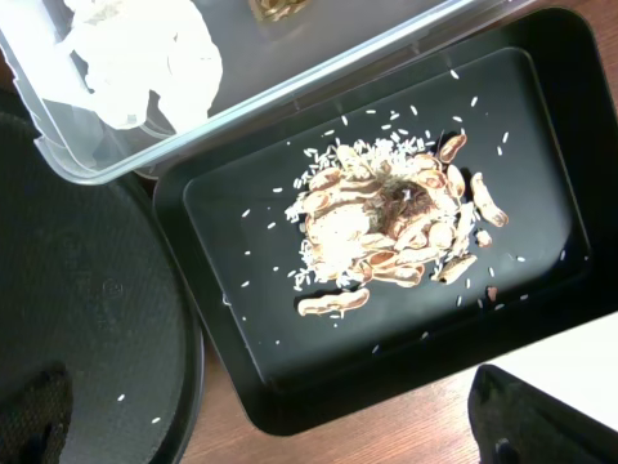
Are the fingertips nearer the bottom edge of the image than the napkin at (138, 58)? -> Yes.
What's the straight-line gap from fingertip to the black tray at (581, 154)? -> 11.3 in.
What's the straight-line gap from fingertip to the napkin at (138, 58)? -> 8.7 in.
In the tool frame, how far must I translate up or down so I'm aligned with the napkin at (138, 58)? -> Up 2.4 in.
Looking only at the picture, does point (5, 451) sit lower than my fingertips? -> Yes.
